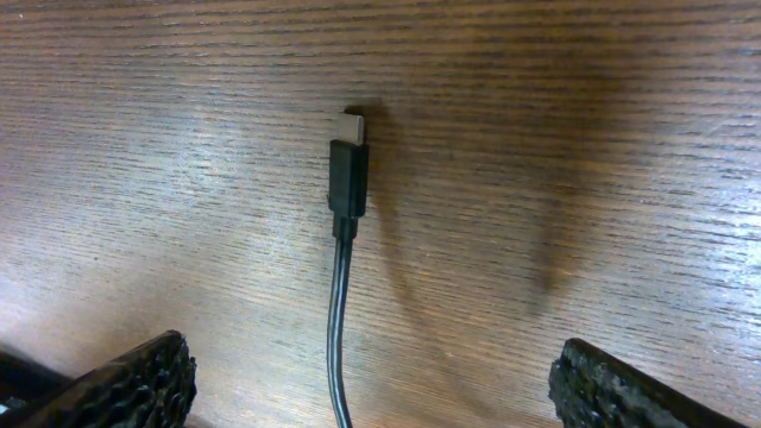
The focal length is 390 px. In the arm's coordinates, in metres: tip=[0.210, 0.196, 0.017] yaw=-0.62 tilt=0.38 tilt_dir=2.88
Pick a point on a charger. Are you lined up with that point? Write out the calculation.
Charger: at (335, 321)
Where the gripper would land: (409, 283)
Gap right in the picture ≈ -0.017 m
Gap up in the picture ≈ -0.006 m
Picture right, in the arm's axes = (cos(yaw), sin(yaw)) = (cos(-0.62), sin(-0.62)) = (0.814, -0.581)
Picture up, in the arm's axes = (-sin(yaw), cos(yaw)) = (0.581, 0.814)
Move = gap right × picture right + gap up × picture up = -0.017 × (0.814, -0.581) + (-0.006) × (0.581, 0.814) = (-0.017, 0.005) m
Goal = tip + move = (0.210, 0.196) + (-0.017, 0.005) = (0.193, 0.201) m
Distance to move = √((-0.017)² + 0.005²) = 0.018 m
Lined up (within 0.02 m)? 0.018 < 0.02, so yes
